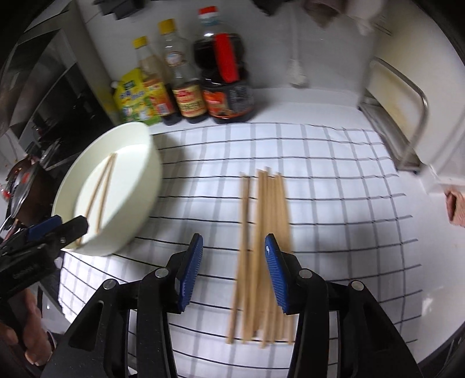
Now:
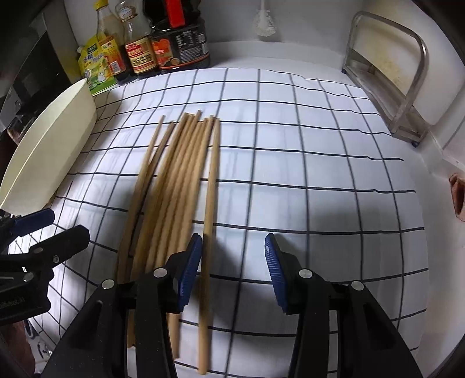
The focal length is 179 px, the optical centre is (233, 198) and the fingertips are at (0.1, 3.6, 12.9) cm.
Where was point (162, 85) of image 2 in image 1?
[223, 136]
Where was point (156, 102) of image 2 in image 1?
[223, 154]
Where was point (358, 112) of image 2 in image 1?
[375, 158]
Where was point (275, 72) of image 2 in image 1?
[313, 126]
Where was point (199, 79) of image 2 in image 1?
[258, 134]
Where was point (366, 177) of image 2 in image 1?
[378, 212]
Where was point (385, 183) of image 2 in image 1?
[392, 213]
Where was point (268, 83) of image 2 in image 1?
[311, 140]
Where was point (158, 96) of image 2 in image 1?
[222, 147]
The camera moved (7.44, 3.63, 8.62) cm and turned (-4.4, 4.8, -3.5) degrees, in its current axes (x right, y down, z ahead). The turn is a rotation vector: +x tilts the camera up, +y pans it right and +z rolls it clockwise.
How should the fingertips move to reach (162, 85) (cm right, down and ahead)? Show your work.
Match in image 1: (223, 136)
Lens distortion: too large to triangulate
Depth ≈ 22.3 cm
Right of the camera ≈ -11.1 cm
Down from the camera ≈ -17.7 cm
From the fingertips = (right, down, depth) - fingertips = (-11.1, -17.7, 22.3) - (0.1, 3.6, 12.9) = (-11.2, -21.3, 9.4) cm
Would closing now pinch that exact spot? no
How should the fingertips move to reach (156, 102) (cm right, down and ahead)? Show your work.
Match in image 1: (223, 154)
Lens distortion: too large to triangulate
Depth ≈ 21.9 cm
Right of the camera ≈ -11.3 cm
Down from the camera ≈ -14.1 cm
From the fingertips = (right, down, depth) - fingertips = (-11.3, -14.1, 21.9) - (0.1, 3.6, 12.9) = (-11.4, -17.7, 9.0) cm
Would closing now pinch that exact spot? no
